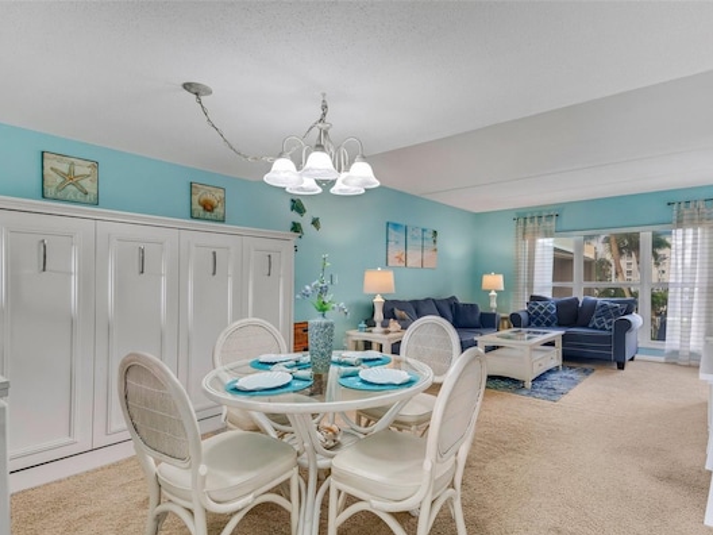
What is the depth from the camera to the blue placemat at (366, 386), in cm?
167.1
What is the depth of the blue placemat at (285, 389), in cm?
158.6
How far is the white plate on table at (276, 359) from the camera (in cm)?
211.9
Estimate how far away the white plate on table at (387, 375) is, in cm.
172.5
